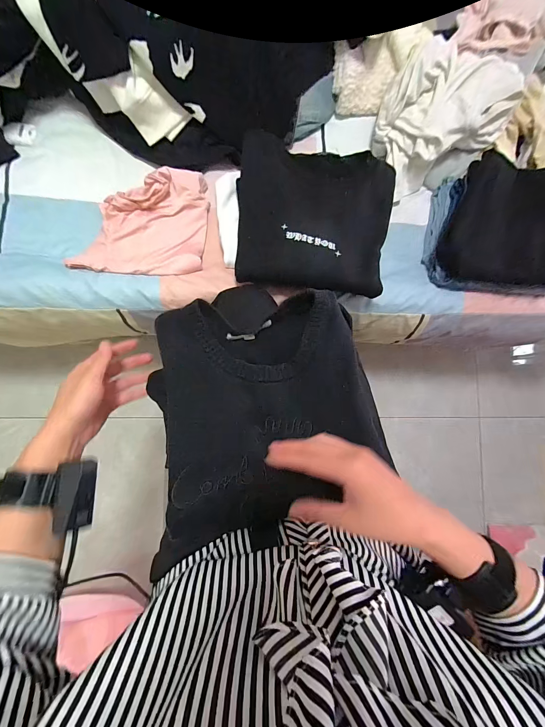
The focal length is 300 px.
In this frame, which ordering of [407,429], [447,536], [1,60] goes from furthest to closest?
[407,429] > [1,60] > [447,536]

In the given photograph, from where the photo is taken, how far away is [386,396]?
3.561 ft

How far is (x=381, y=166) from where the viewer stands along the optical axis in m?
0.536

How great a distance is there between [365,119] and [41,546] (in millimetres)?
930

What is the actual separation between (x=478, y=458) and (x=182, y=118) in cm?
124.1

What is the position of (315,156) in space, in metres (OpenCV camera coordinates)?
(0.078, -0.378, 0.542)

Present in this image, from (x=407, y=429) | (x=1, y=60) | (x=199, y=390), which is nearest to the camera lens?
(x=199, y=390)

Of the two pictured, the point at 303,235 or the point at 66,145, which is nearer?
the point at 303,235

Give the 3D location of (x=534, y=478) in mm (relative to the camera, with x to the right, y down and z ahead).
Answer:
(965, 424, 1092)

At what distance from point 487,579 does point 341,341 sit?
269mm

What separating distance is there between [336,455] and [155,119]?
648 millimetres

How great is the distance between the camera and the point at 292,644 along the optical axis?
0.648 ft

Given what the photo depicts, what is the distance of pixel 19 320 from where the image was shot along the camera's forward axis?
53.5 centimetres

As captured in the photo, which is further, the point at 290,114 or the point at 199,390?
the point at 290,114

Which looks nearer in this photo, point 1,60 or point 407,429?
point 1,60

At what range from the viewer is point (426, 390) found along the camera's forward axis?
1040 millimetres

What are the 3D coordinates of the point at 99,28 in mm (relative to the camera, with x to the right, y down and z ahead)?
(-264, -512, 454)

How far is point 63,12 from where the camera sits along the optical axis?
449mm

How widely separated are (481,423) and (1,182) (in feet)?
4.774

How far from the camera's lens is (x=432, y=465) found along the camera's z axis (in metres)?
0.949

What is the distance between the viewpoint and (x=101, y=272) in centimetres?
53.6

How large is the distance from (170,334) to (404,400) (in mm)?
936

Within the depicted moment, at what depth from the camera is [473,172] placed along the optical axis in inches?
24.17
